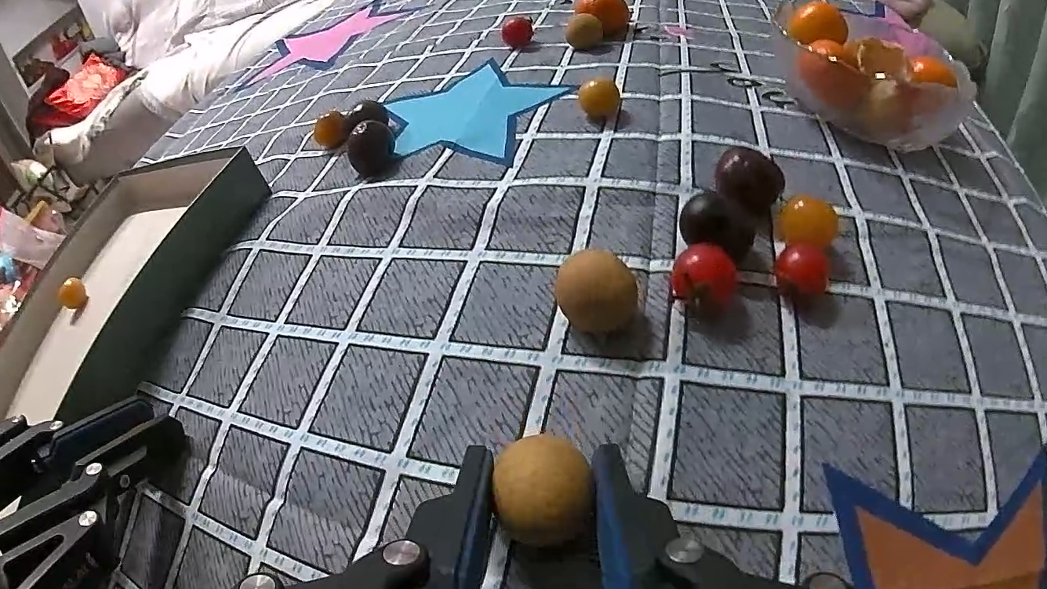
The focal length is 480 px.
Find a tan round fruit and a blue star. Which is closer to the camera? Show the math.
Tan round fruit: at (544, 496), depth ~ 10.3 cm
Blue star: at (470, 118), depth ~ 25.1 cm
Depths: 10.3 < 25.1
Closer to the camera: tan round fruit
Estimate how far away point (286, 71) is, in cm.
39.1
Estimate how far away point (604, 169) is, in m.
0.205
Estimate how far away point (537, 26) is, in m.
0.329
